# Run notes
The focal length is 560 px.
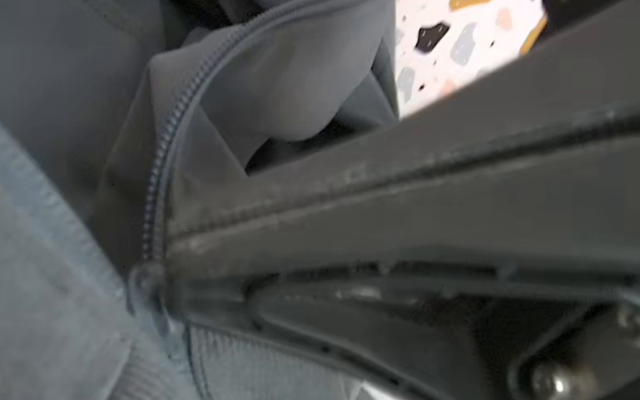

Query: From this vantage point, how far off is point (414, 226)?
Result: 7.6 centimeters
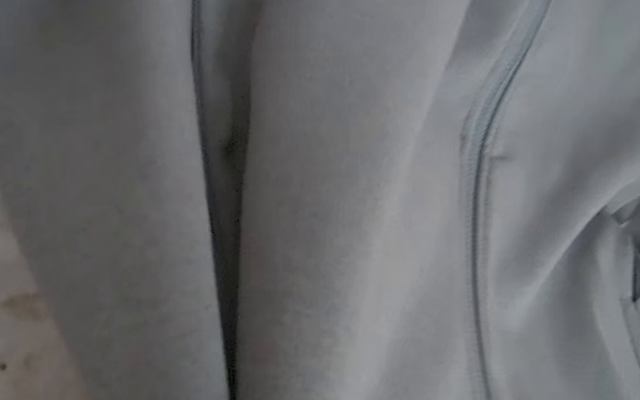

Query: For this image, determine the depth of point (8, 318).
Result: 11.6 centimeters
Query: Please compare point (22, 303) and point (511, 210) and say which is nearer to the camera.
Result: point (22, 303)
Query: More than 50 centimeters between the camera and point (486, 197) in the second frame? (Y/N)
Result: N
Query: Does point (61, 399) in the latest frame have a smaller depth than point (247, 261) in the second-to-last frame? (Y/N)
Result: N
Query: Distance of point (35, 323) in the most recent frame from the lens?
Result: 12.1 centimeters
